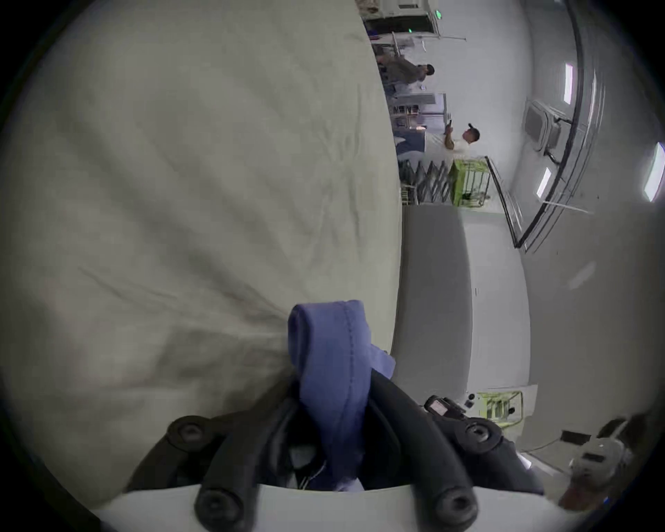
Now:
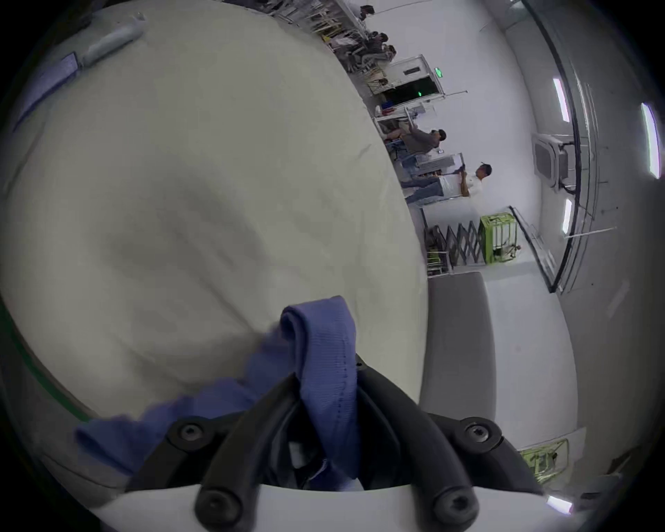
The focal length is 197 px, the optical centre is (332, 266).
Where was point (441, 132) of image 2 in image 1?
[429, 67]
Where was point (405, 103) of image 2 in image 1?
[393, 34]
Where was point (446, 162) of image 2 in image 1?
[426, 100]
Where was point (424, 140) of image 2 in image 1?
[409, 71]
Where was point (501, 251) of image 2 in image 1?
[470, 197]
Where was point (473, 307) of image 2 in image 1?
[451, 244]
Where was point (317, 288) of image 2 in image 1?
[327, 193]
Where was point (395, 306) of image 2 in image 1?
[386, 233]
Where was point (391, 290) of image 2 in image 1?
[385, 213]
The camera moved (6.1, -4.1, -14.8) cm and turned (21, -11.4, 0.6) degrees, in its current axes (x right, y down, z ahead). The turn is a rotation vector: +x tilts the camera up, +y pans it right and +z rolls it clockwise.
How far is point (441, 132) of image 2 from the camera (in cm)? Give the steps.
Match in image 1: (429, 67)
Lens distortion: too large to triangulate
Estimated depth ≈ 287.6 cm
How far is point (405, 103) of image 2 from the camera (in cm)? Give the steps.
Match in image 1: (393, 34)
Lens distortion: too large to triangulate
Estimated depth ≈ 446.8 cm
